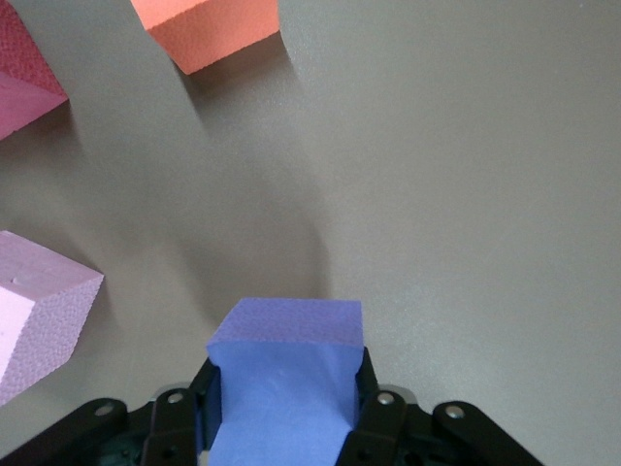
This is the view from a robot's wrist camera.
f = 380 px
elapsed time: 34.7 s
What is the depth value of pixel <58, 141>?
0.216 meters.
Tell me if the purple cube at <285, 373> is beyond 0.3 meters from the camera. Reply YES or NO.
NO.
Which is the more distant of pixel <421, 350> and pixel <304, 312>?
Pixel <421, 350>, it's more distant.
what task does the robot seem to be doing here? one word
grasping
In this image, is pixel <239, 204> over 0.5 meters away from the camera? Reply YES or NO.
NO.
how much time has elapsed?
34.7 seconds have elapsed.
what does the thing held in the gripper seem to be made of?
it looks like it's made of foam.
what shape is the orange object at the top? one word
cube
